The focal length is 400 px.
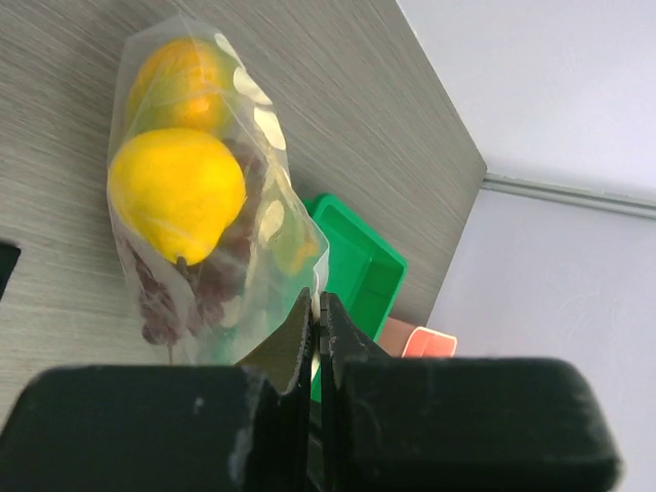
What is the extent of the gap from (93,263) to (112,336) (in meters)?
0.072

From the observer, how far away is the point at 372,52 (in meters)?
0.518

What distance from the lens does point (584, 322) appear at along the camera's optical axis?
76.6 cm

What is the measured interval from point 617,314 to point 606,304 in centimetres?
2.4

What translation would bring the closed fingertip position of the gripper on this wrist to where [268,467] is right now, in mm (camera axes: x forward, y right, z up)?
(-106, -3, -5)

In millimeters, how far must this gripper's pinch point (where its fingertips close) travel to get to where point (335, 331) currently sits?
48

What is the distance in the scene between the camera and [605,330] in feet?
2.441

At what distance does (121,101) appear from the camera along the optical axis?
302 mm

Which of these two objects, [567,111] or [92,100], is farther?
[567,111]

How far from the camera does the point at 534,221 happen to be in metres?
0.869

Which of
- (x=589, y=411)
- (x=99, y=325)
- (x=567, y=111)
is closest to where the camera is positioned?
(x=589, y=411)

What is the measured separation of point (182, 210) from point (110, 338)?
198mm

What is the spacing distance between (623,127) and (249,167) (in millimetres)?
612

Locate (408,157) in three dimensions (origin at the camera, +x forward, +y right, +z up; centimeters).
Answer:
(64.9, 12.8, 14.6)

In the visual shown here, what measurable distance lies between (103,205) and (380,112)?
38.4 cm

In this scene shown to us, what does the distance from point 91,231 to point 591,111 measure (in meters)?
0.662

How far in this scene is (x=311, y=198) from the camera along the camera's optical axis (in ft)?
1.655

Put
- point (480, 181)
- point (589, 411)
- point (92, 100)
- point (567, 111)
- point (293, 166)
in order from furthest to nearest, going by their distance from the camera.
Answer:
point (480, 181) > point (567, 111) > point (293, 166) > point (92, 100) > point (589, 411)

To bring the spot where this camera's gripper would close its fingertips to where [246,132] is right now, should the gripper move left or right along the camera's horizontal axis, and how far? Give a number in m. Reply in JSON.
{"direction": "left", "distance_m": 0.048}

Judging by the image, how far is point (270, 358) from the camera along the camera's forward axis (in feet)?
0.279

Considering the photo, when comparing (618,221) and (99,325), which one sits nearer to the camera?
(99,325)

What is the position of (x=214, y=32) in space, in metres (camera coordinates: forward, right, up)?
(0.347, -0.099, 0.188)

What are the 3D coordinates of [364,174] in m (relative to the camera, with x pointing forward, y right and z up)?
(0.574, 0.050, 0.104)

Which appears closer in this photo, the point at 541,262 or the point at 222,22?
the point at 222,22

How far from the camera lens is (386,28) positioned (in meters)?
0.527

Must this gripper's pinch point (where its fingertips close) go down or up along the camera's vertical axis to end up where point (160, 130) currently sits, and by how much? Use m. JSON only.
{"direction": "up", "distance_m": 0.089}

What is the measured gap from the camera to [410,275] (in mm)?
767
